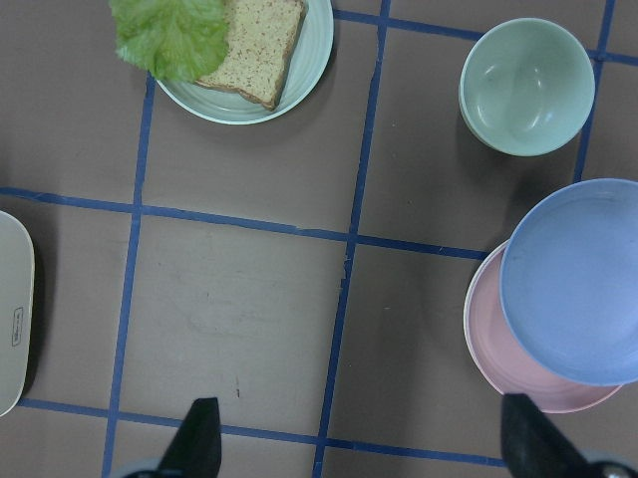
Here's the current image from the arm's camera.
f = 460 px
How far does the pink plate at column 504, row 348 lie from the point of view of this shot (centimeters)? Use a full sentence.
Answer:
The camera is separated from the pink plate at column 504, row 348 by 52.7 cm.
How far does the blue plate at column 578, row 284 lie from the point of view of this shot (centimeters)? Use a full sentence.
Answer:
The camera is separated from the blue plate at column 578, row 284 by 51.9 cm.
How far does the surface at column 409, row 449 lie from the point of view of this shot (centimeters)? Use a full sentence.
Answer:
The camera is separated from the surface at column 409, row 449 by 54.1 cm.
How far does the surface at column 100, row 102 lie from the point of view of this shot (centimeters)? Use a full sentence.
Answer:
The camera is separated from the surface at column 100, row 102 by 50.8 cm.
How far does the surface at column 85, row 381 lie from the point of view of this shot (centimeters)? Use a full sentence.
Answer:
The camera is separated from the surface at column 85, row 381 by 52.9 cm.
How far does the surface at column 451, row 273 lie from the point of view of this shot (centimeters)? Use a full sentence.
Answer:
The camera is separated from the surface at column 451, row 273 by 52.7 cm.
